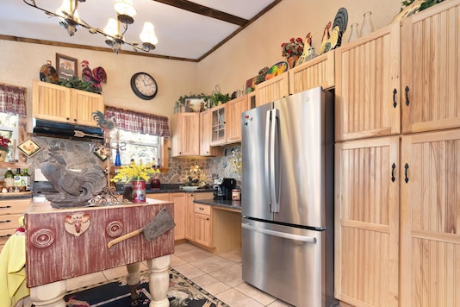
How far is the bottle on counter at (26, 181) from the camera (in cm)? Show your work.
Endpoints: (25, 168), (26, 191)
Real size ~ 31.9 cm
Size in the image = sqrt((26 - 25)**2 + (191 - 168)**2) = 23 px
Focal length ~ 220 px
Distance = focal length * real size / size in the image = 220 * 31.9 / 23 = 305.1 cm
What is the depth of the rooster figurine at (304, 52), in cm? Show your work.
Endpoints: (310, 32), (298, 64)
Real size ~ 36.0 cm
Size in the image = sqrt((310 - 298)**2 + (64 - 32)**2) = 34 px
Distance = focal length * real size / size in the image = 220 * 36.0 / 34 = 232.9 cm
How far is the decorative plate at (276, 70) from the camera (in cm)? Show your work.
Endpoints: (264, 77), (288, 65)
Real size ~ 30.9 cm
Size in the image = sqrt((288 - 264)**2 + (77 - 65)**2) = 27 px
Distance = focal length * real size / size in the image = 220 * 30.9 / 27 = 251.8 cm
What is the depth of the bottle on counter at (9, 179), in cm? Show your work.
Endpoints: (8, 167), (9, 191)
Real size ~ 30.8 cm
Size in the image = sqrt((9 - 8)**2 + (191 - 167)**2) = 24 px
Distance = focal length * real size / size in the image = 220 * 30.8 / 24 = 282.3 cm
